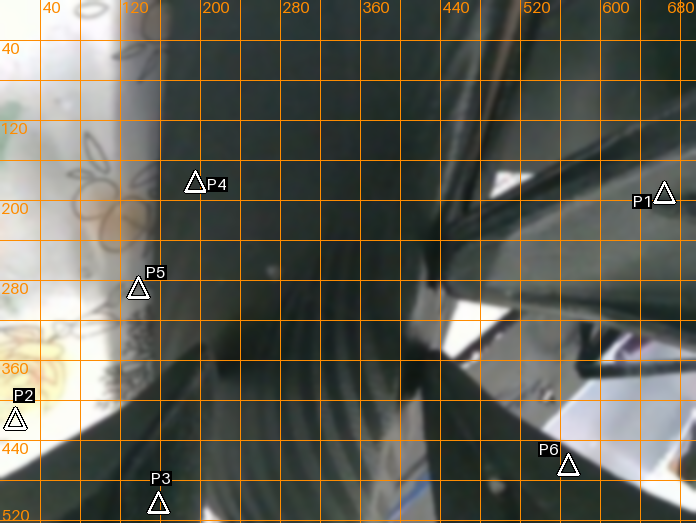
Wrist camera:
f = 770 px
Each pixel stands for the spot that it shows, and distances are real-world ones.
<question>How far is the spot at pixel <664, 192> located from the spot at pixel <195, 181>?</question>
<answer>approximately 8.1 cm</answer>
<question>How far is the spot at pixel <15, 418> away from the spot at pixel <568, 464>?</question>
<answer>approximately 12.0 cm</answer>
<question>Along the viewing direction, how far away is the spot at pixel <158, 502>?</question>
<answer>approximately 9.1 cm</answer>
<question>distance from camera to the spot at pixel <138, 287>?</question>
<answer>approximately 17.0 cm</answer>
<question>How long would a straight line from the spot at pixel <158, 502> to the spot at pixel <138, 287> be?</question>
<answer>approximately 8.6 cm</answer>
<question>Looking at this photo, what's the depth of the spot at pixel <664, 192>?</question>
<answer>approximately 11.9 cm</answer>
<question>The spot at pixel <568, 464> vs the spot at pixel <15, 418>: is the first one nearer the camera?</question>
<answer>yes</answer>
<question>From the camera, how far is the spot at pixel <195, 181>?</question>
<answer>approximately 14.3 cm</answer>
